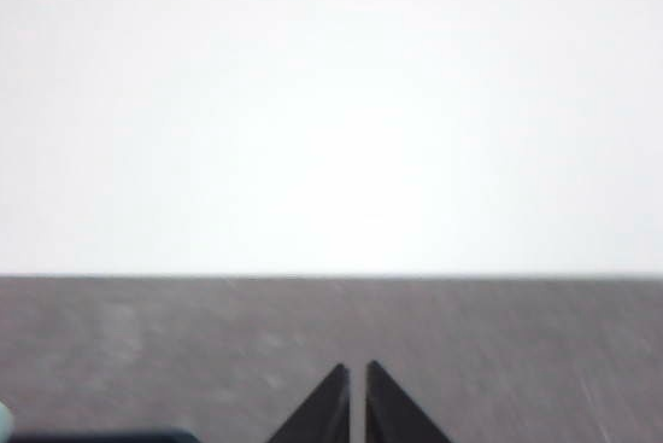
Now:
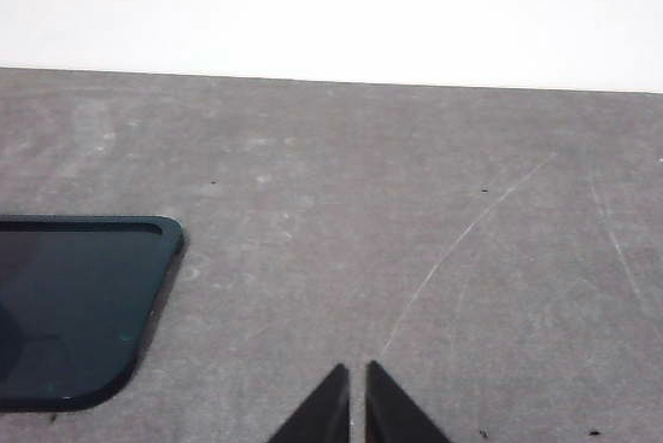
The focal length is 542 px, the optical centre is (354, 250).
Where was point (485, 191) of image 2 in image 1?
[481, 386]
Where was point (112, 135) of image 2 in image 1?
[138, 343]
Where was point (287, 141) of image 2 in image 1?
[297, 340]
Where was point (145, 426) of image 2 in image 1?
out of view
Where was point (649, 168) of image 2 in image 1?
[634, 355]
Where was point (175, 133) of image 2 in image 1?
[195, 337]
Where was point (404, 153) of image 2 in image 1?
[404, 349]
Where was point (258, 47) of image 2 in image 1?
[271, 251]
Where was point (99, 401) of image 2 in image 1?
out of view
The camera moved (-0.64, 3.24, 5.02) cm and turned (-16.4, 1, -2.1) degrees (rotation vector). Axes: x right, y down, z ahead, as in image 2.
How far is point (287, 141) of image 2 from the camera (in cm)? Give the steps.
Match in image 1: (297, 340)
Lens distortion: small
Corrected for the turn = (297, 340) rotated by (16.4, -1, 2.1) degrees = (287, 181)
Disparity in y = 181 - 141 = 40 px
Pixels from centre = 181 - 250 = -69 px
Depth = (focal length × move down - pixels from centre × move ahead) / disparity = (542 × 3.24 - (-69) × 5.02) / 40 = (1756.08 - (-346.38)) / 40 = 2102.46 / 40 = 52.6 cm
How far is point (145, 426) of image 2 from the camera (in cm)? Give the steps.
Match in image 1: out of view, so can't triangulate
Depth ≈ 24.8 cm
